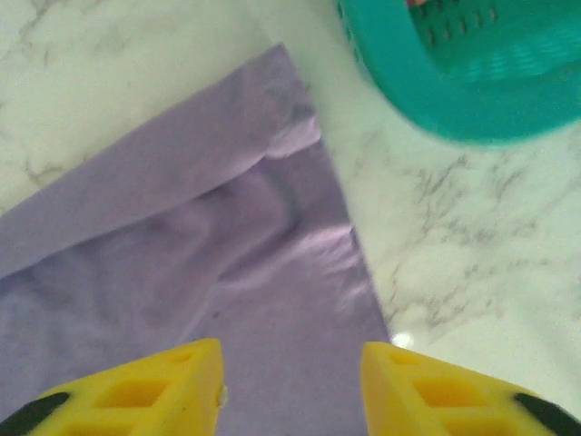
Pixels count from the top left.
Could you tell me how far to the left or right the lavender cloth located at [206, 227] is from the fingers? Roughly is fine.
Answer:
4 centimetres left
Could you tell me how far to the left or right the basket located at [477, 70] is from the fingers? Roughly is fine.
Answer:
9 centimetres right
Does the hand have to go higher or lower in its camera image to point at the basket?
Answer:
Up
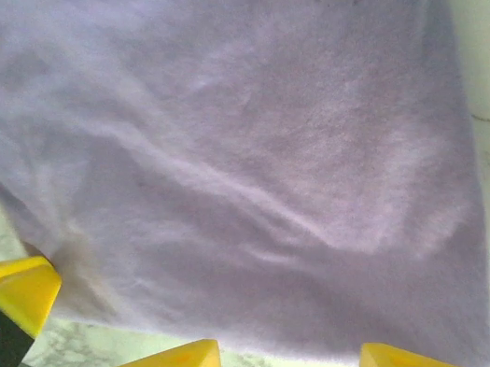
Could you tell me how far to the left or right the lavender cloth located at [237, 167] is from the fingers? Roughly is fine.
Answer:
2 centimetres left
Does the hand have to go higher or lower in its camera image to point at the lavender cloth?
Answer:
Up
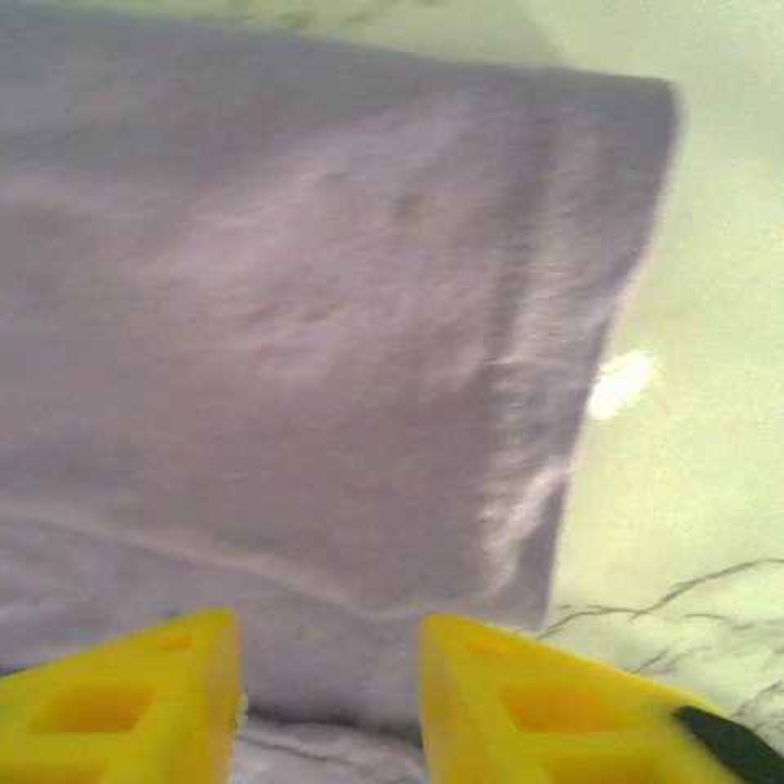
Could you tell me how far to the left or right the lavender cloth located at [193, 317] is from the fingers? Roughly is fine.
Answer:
3 centimetres left
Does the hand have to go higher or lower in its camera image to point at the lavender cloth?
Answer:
Up
